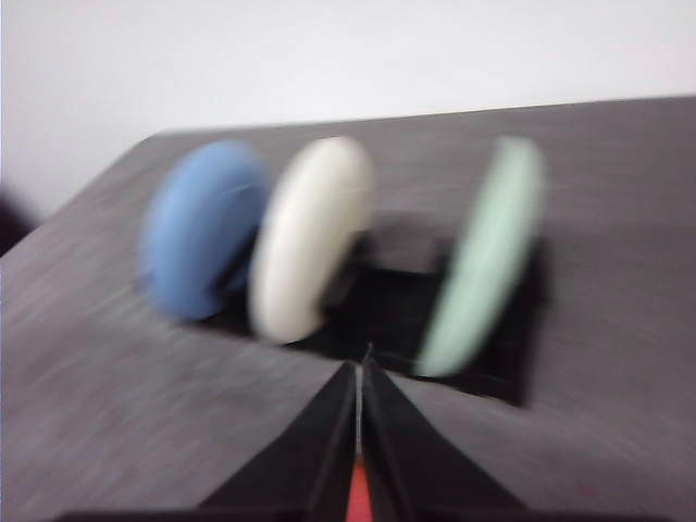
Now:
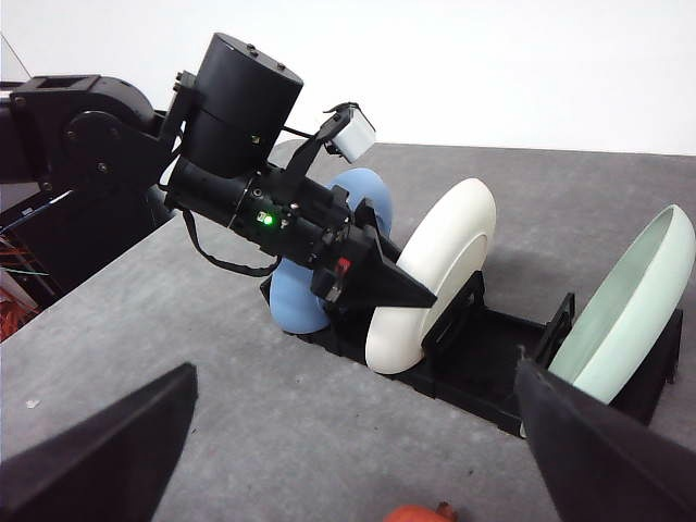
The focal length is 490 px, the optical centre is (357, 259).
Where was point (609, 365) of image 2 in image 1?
[477, 291]
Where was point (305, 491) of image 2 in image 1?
[219, 473]
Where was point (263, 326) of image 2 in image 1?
[156, 322]
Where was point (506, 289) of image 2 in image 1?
[393, 248]
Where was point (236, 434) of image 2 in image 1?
[139, 434]
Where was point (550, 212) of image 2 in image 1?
[425, 172]
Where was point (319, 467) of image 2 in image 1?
[231, 447]
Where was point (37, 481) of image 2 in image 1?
on the gripper
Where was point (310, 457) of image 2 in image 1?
[221, 440]
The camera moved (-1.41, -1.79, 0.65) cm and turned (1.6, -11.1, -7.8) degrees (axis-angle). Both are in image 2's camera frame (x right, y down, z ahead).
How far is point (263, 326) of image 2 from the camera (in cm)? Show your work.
Same point in image 1: (156, 322)
Lens distortion: small
With the camera's turn undone = (156, 322) rotated by (-1.6, 11.1, 7.8) degrees = (252, 312)
Shift in y = 312 - 326 = -14 px
Pixels from centre = 312 - 259 = 53 px
Depth = (focal length · move down - pixels from centre · move ahead) / shift = (490 · (-1.79) - 53 · 0.65) / (-14) = (-877.1 - 34.45) / (-14) = -911.55 / (-14) = 65.1 cm
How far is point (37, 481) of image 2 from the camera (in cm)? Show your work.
Same point in image 1: it moves with the camera, so can't triangulate
Estimated depth ≈ 7.2 cm
